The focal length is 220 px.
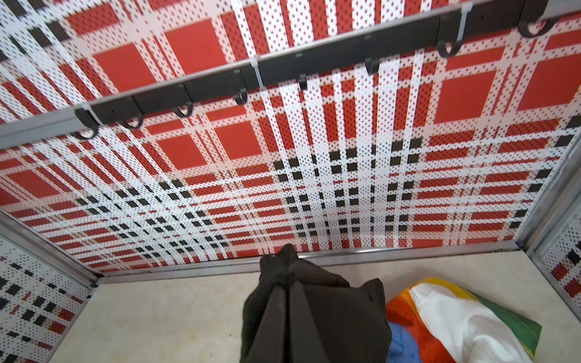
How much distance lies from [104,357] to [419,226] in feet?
2.596

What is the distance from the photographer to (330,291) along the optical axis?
0.400 ft

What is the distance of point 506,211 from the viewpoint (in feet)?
1.544

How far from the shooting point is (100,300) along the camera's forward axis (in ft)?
2.113

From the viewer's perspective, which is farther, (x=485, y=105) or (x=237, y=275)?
(x=237, y=275)

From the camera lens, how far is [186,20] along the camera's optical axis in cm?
27.3

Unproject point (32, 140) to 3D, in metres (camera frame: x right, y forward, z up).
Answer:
(-0.427, 0.364, 0.064)

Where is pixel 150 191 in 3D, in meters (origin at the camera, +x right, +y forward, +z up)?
(-0.314, 0.495, -0.020)

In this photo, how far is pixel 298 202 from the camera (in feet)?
1.679

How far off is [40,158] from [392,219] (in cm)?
75.1

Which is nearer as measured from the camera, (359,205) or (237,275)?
(359,205)

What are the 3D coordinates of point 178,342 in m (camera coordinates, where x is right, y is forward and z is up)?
(-0.253, 0.514, -0.339)

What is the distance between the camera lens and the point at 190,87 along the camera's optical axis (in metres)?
0.294

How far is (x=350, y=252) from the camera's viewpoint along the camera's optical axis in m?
0.588

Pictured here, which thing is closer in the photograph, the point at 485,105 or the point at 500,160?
the point at 485,105

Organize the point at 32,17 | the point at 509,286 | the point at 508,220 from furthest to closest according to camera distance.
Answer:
1. the point at 508,220
2. the point at 509,286
3. the point at 32,17

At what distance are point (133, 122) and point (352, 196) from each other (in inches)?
17.36

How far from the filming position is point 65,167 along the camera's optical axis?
450 mm

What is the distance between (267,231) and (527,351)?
0.502 m

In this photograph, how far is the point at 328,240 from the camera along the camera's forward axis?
0.600 metres

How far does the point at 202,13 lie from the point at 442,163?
449 millimetres

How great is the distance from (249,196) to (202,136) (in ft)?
0.543

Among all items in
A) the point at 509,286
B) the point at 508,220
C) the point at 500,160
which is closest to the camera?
the point at 500,160
